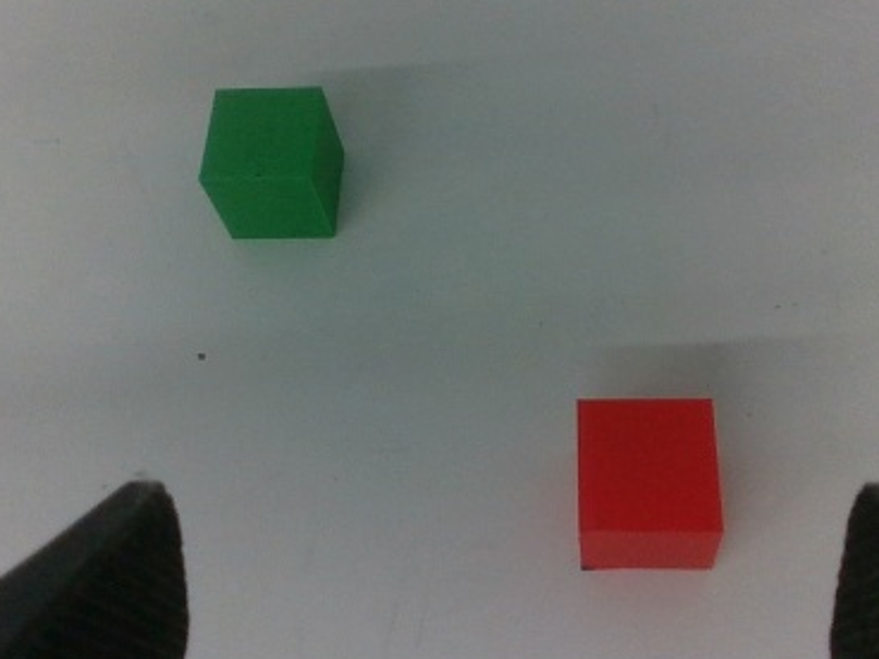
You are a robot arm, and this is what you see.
Which side of the image would the red cube at <650, 481> move toward on its way to the green cube at <271, 163>, the left or the right?
left
Tell me whether the red cube at <650, 481> needs to go down or up in the image to reach the green cube at <271, 163>.
up
Suppose the gripper extends 17cm forward. Do the fingertips end up short of the point level with the red cube at <650, 481>? Answer yes or no.
yes
Looking at this image, if the gripper moves 16cm forward, will the fingertips stop short of the green cube at <271, 163>? Answer yes or no.
yes
